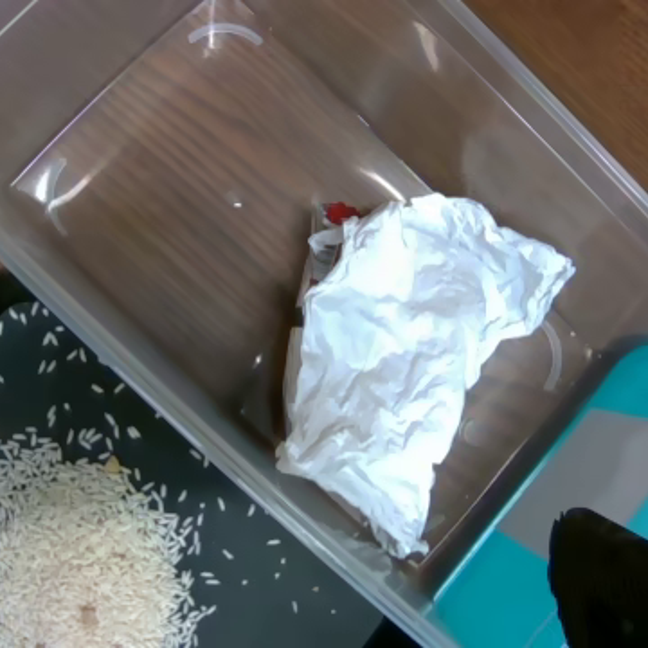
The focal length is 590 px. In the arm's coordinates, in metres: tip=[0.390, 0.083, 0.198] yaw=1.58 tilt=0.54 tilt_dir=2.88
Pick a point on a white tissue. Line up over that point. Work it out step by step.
White tissue: pixel (443, 285)
Spot straight below the gripper: (220, 442)
Offset right in the picture: about 0.107 m
Offset up in the picture: about 0.066 m
Picture right, in the arm's axes = (cos(yaw), sin(yaw)) = (cos(1.58), sin(1.58)) = (-0.009, 1.000)
Picture up, in the arm's axes = (-sin(yaw), cos(yaw)) = (-1.000, -0.009)
Move = offset right * picture right + offset up * picture up = 0.107 * (-0.009, 1.000) + 0.066 * (-1.000, -0.009) = (-0.067, 0.106) m
Goal = tip + move = (0.390, 0.083) + (-0.067, 0.106) = (0.323, 0.189) m
Length of the move = sqrt((-0.067)^2 + 0.106^2) = 0.125 m
Lined up before moving (within 0.02 m)? 0.125 >= 0.02, so no
